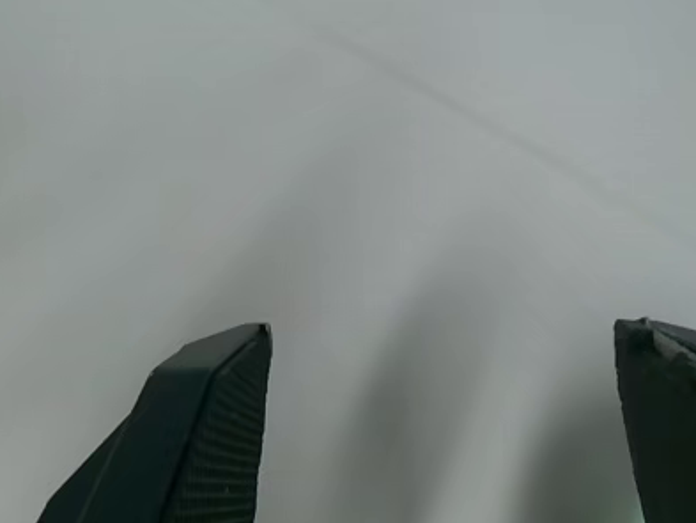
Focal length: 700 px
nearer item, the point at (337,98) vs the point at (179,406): point at (179,406)
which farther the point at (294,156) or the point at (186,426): point at (294,156)
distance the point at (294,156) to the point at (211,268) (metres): 0.053
